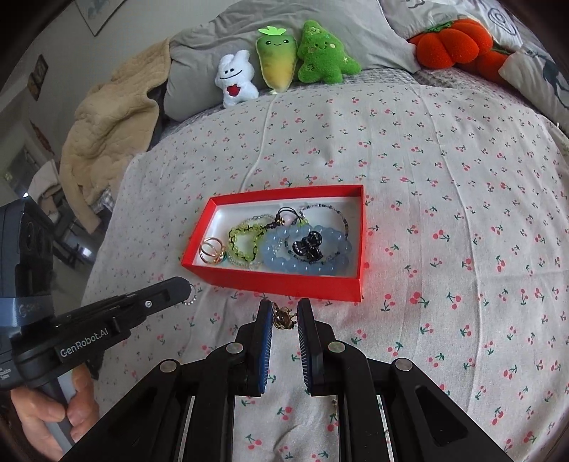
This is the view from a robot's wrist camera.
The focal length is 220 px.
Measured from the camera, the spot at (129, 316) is 9 cm away.
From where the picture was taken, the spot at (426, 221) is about 20 cm away.
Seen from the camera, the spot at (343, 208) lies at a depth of 20 cm.
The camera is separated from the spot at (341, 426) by 5 cm.
